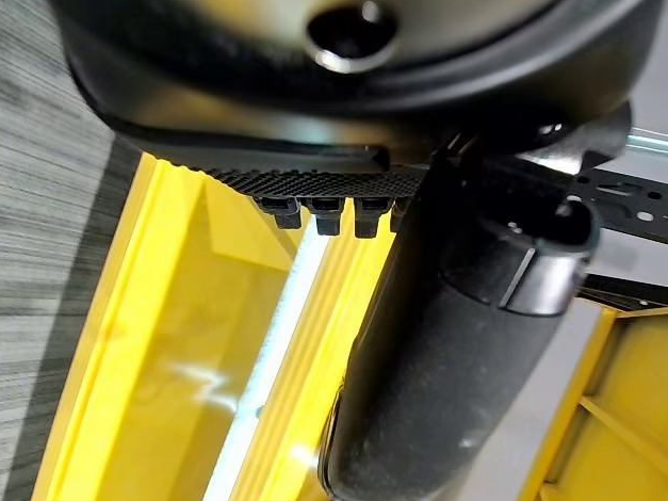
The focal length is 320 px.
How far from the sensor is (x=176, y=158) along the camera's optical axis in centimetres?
7.0

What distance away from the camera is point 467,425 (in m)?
0.06

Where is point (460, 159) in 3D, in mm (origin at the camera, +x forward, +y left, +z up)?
(56, -22, 16)

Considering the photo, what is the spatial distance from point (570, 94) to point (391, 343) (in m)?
0.05

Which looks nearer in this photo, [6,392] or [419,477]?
[419,477]

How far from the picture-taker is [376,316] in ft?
0.23

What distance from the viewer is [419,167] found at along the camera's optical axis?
0.221 feet

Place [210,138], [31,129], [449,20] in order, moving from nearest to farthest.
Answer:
[449,20], [210,138], [31,129]

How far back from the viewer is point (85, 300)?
2.284ft

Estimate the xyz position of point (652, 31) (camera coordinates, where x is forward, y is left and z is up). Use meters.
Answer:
(0.043, -0.046, 0.032)

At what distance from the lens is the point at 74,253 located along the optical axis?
653 mm

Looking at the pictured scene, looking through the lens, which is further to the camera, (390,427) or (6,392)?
(6,392)

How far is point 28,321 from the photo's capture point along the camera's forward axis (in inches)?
24.70

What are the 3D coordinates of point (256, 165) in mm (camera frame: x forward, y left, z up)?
(70, 16, 18)

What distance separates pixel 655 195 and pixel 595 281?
30.1cm

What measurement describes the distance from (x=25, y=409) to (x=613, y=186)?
1055 millimetres

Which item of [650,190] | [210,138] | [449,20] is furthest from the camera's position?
[650,190]

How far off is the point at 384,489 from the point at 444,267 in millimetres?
60

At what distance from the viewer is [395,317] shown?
0.07 meters

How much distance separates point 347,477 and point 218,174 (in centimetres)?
8.2

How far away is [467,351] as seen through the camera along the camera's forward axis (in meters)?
0.06

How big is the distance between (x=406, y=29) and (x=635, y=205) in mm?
388

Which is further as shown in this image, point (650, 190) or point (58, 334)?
point (58, 334)
